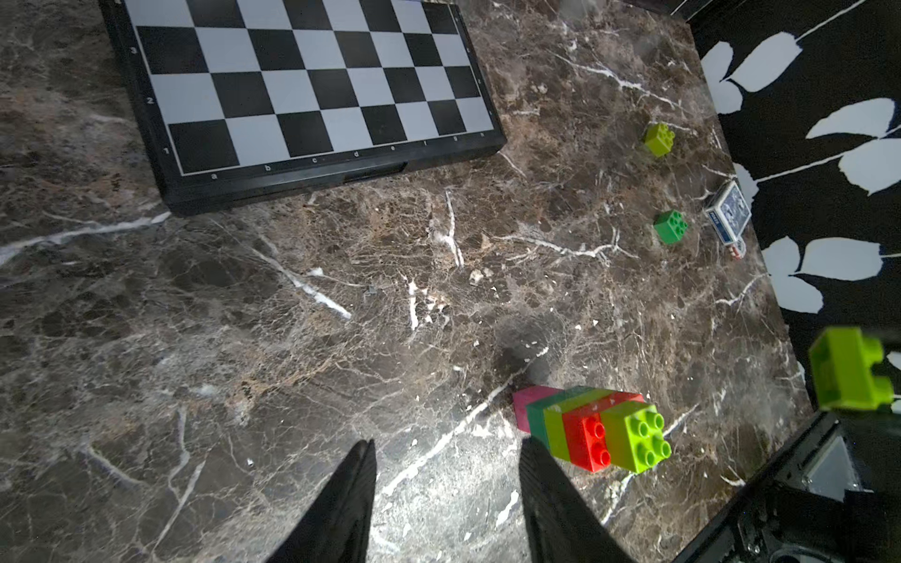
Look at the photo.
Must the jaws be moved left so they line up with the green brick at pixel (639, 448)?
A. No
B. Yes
A

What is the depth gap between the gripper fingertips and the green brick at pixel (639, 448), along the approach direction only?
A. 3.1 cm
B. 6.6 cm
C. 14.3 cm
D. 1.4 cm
B

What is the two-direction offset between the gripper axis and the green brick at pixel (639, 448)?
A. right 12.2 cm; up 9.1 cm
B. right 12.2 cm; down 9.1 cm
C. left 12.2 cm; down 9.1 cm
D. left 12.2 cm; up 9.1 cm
B

